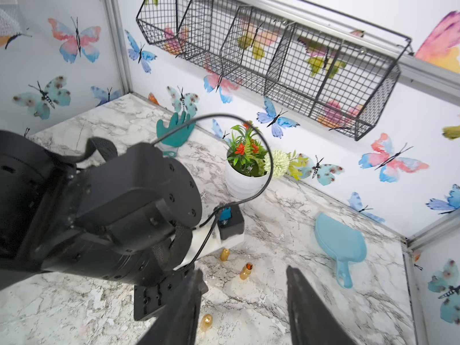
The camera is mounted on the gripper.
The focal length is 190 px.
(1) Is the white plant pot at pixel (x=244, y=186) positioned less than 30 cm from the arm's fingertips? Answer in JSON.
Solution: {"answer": false}
